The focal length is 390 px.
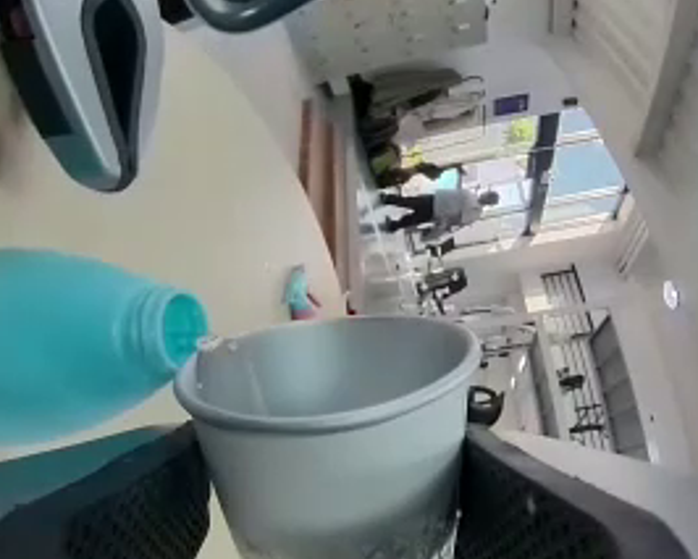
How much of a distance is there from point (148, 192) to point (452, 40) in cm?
418.1

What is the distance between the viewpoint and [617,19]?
2667 millimetres

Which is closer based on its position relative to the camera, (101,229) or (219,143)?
(101,229)

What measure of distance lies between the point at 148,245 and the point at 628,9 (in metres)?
3.927

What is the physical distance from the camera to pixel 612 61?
9.883ft

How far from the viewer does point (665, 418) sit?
18.095ft

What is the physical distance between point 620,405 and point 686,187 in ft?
5.697

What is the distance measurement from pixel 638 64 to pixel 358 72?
2709 mm

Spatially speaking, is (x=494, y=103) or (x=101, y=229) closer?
(x=101, y=229)

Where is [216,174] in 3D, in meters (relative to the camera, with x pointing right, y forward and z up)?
(-0.133, 0.375, 0.104)

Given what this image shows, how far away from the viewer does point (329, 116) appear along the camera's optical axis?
12.880ft

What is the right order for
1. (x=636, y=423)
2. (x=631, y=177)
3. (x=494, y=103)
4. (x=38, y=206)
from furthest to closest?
(x=494, y=103), (x=631, y=177), (x=636, y=423), (x=38, y=206)

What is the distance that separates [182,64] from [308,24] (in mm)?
3787

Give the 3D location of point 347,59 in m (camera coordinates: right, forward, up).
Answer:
(0.006, 3.759, 2.290)

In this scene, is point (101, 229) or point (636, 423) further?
point (636, 423)

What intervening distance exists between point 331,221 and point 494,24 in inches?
114.52

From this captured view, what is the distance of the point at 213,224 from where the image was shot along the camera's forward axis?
1.180 feet

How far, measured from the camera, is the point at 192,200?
331mm

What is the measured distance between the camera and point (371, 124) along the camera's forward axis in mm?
4441

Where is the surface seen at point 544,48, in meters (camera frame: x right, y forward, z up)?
(2.265, 3.843, 2.569)

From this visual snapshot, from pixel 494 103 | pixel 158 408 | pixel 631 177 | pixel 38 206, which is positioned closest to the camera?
pixel 38 206

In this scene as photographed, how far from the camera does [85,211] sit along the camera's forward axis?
8.26 inches

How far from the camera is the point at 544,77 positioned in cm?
420.3
